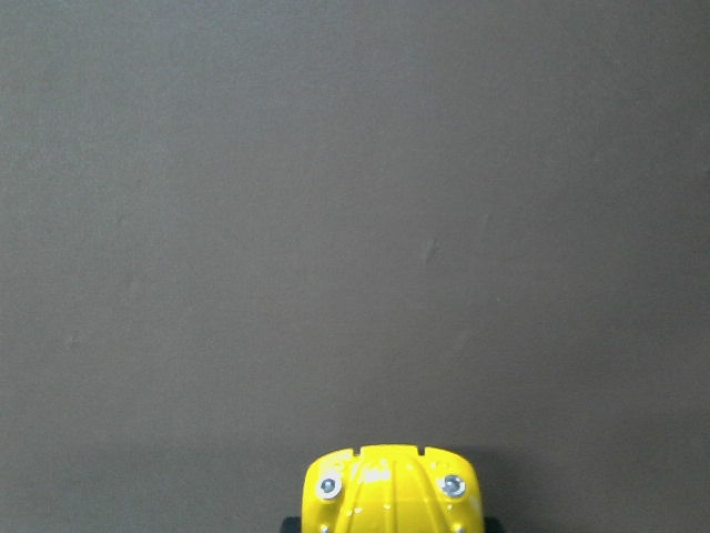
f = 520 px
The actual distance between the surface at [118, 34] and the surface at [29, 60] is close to 3.3 cm.
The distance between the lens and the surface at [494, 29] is 17.1 cm.
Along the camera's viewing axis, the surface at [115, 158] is 17.8 cm out.
